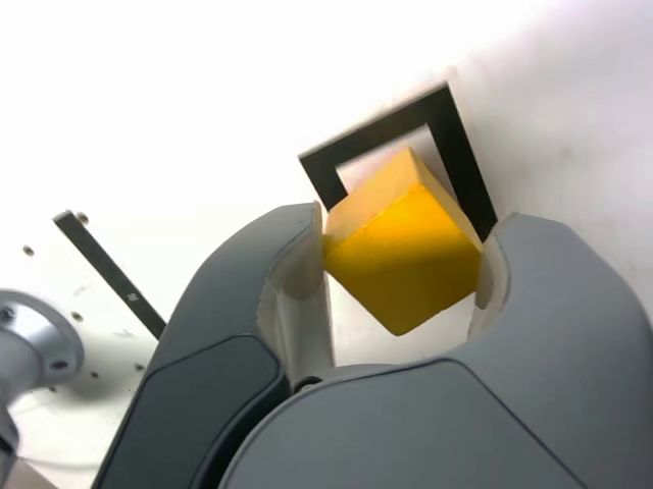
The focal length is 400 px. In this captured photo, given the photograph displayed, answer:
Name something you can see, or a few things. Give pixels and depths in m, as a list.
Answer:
- yellow cube [402, 246]: 0.116 m

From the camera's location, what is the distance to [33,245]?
307mm

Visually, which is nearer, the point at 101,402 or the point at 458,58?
the point at 458,58

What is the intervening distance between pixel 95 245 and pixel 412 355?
259 millimetres

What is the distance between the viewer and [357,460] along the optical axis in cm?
5.1

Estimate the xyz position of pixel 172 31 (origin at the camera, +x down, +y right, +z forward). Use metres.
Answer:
(-0.121, -0.085, 0.223)

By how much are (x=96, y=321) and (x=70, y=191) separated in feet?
0.39

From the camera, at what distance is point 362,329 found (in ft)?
1.01

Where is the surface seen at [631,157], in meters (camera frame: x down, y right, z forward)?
(-0.050, 0.176, 0.226)

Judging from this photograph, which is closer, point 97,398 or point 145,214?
point 145,214

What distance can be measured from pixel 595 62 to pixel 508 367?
0.715ft

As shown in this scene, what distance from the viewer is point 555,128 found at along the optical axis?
0.734 feet

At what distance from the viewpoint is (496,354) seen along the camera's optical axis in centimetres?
6.2

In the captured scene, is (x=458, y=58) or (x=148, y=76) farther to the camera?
(x=148, y=76)

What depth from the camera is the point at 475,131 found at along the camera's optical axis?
23.0 centimetres

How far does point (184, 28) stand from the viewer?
0.729ft

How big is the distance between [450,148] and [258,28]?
12.9 cm

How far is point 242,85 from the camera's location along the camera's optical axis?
0.23 metres
